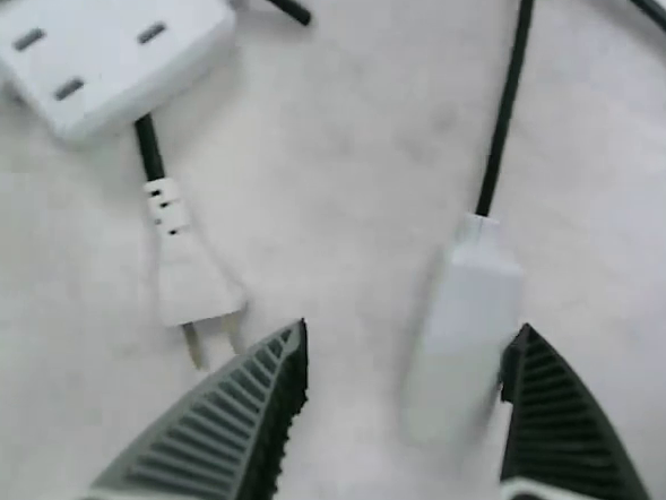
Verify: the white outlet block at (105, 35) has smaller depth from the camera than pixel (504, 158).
yes
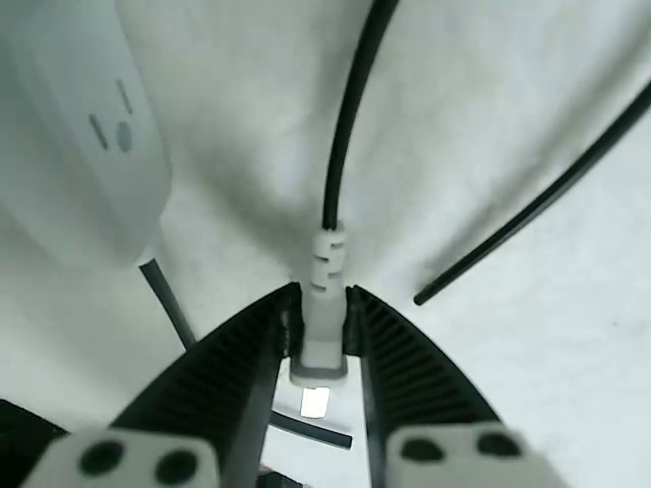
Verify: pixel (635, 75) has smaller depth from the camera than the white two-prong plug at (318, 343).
yes
